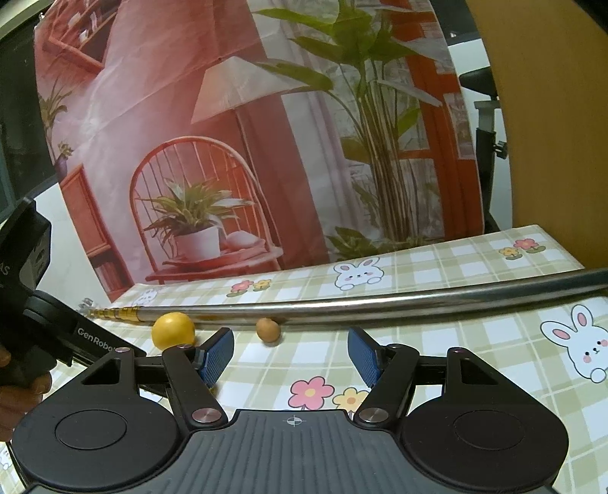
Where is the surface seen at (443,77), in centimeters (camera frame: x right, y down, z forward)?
(31.4, -39.3, 43.2)

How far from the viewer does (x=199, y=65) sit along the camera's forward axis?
51.4 centimetres

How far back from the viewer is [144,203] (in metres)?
0.715

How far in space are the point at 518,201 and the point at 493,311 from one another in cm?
28.5

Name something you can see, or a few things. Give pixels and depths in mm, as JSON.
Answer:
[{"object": "checked cloth", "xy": [475, 342], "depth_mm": 216}]

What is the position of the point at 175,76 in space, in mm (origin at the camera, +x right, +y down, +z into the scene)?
(-282, -458, 534)

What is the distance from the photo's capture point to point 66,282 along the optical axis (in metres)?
1.161

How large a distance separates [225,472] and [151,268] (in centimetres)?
89.4

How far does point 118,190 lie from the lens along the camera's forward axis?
27.96 inches

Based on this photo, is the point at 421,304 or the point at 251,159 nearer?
the point at 421,304

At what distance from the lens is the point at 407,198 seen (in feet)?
1.876

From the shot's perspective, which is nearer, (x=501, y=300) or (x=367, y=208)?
(x=501, y=300)

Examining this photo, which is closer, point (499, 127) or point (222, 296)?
point (222, 296)

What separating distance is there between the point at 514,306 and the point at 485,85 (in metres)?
0.682

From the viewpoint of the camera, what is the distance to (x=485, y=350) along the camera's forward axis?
0.202 m

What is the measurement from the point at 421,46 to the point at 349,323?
1.855ft

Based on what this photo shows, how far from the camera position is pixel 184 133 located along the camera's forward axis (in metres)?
0.600

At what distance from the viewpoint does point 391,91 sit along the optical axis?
1.556ft
